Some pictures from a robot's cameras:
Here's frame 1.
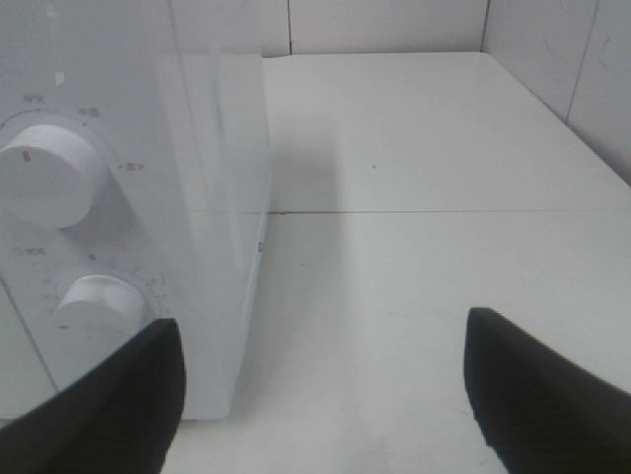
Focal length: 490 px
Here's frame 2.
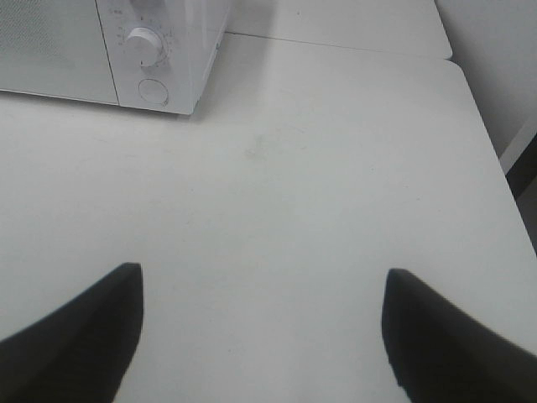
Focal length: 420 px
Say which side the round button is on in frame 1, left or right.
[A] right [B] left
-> B
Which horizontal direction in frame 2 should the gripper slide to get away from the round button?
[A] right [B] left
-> A
